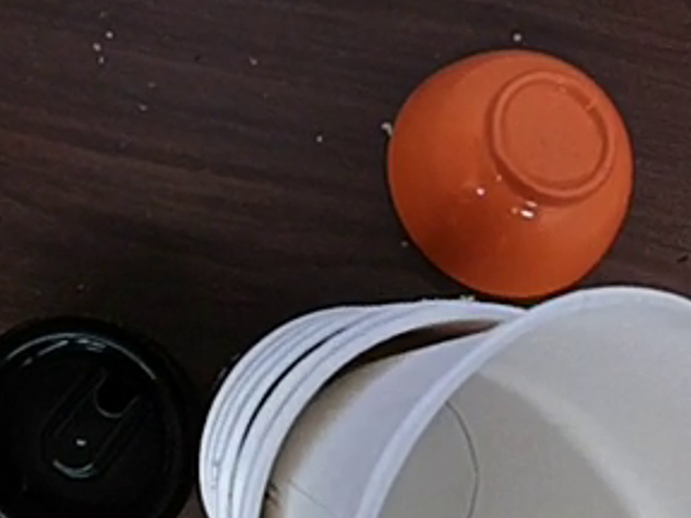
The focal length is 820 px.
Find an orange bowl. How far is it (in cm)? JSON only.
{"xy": [509, 169], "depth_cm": 31.8}
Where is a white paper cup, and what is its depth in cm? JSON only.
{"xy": [591, 516], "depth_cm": 15.5}
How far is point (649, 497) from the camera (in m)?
0.15
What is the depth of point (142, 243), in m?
0.34
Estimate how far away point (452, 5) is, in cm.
39.9
